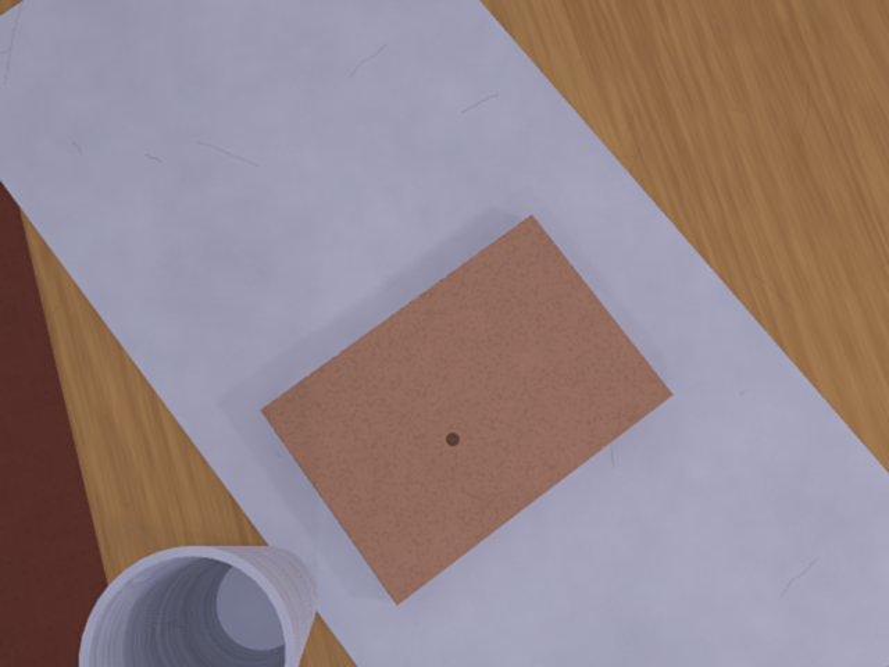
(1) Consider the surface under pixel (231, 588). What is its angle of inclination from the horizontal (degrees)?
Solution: ~0 deg
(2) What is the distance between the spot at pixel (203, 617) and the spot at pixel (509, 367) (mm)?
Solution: ~164 millimeters
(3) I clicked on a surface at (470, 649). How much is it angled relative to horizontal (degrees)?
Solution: ~0 deg
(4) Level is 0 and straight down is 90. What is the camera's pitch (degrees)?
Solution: ~81 deg
